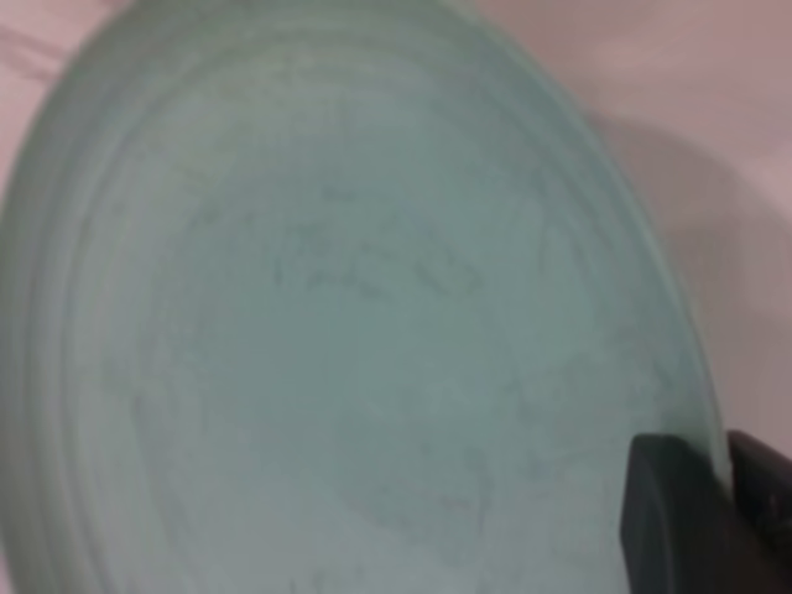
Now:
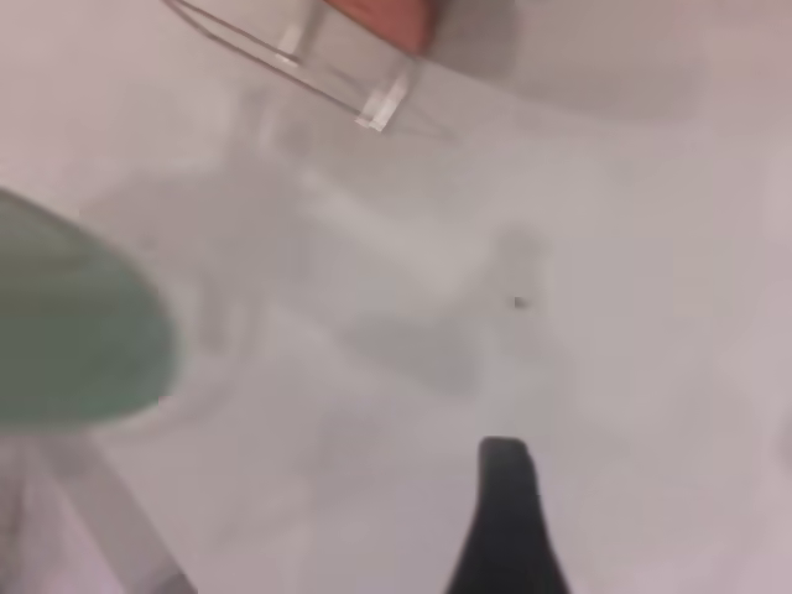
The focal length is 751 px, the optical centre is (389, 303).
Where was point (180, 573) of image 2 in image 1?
out of view
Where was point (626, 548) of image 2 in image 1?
out of view
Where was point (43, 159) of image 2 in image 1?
out of view
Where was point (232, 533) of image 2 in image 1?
out of view
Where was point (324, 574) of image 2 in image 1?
out of view
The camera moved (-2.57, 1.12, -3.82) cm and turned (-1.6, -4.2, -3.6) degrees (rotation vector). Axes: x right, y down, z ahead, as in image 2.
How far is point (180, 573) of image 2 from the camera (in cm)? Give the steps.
In image 1: out of view, so can't triangulate
Estimated depth ~ 43.8 cm
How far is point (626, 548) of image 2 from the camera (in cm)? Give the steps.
In image 1: out of view, so can't triangulate
Estimated depth ~ 28.0 cm
